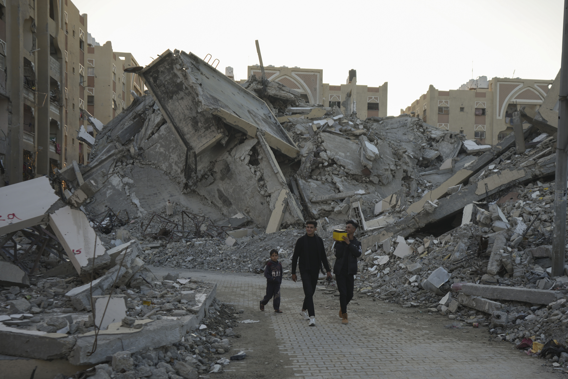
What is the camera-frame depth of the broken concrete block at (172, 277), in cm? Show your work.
Edges: (162, 277), (179, 277)
Physical span parallel to the image plane ≈ 25.7 cm
Apparent span = 179 − 162 = 17 px
Focal length ≈ 410 px
Distance from the camera = focal length × physical span ÷ apparent span = 410 × 25.7 ÷ 17 = 619.8 cm
